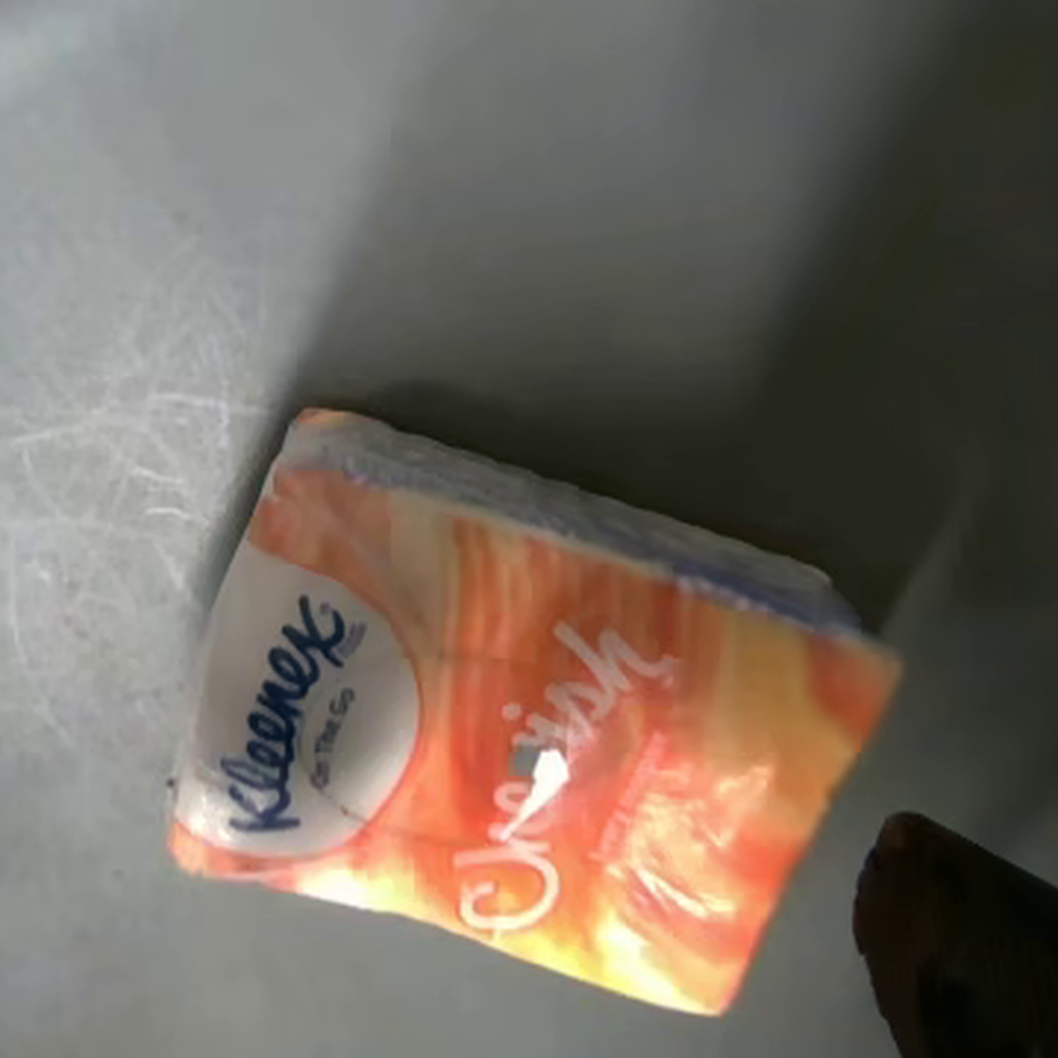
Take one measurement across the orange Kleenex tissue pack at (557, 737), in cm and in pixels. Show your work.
Real size ≈ 7.0 cm
Edges: (210, 622), (817, 824)
Size in the image = √((817 - 210)² + (824 - 622)²) = 640 px
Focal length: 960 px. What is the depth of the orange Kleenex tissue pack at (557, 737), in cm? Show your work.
Depth = focal length × real size / size in the image = 960 × 7.0 / 640 = 10.5 cm
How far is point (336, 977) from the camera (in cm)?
14.6
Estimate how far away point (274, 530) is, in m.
0.100
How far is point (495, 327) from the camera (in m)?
0.118
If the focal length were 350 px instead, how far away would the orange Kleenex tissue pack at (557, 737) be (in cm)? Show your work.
Depth = focal length × real size / size in the image = 350 × 7.0 / 640 = 3.8 cm
